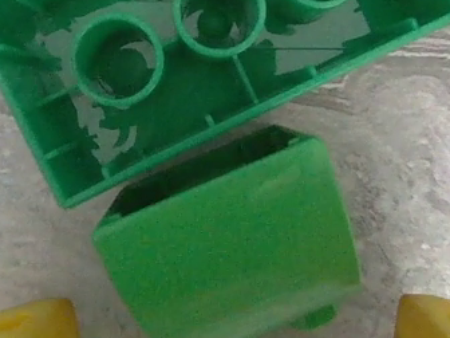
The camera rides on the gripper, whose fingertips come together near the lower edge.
[INFO] fingertip-to-small green brick near <227, 260> lateral offset: 0.1 cm to the left
[INFO] left/right shift for the bigger upturned green brick near <220, 14>: 0.3 cm to the left
[INFO] Aim at the small green brick near <227, 260> image vertical direction: up
[INFO] EE vertical move in image to aim at the bigger upturned green brick near <220, 14>: up
